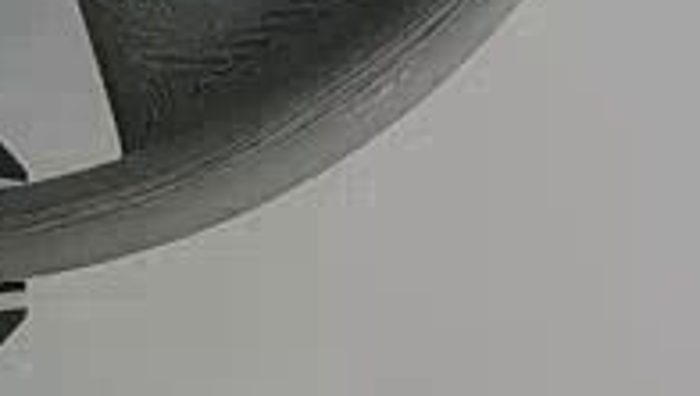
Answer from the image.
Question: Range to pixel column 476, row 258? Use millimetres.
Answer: 357 millimetres

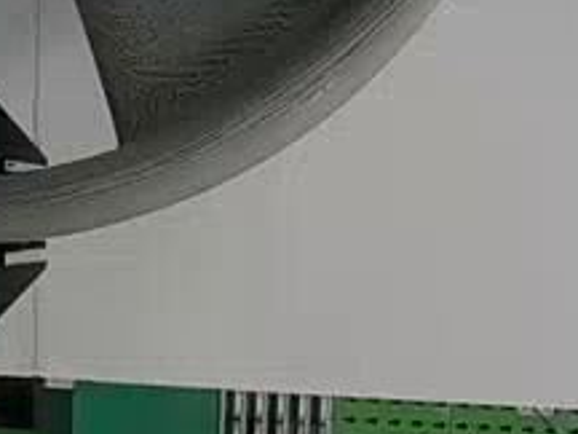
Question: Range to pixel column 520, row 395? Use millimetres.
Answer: 382 millimetres

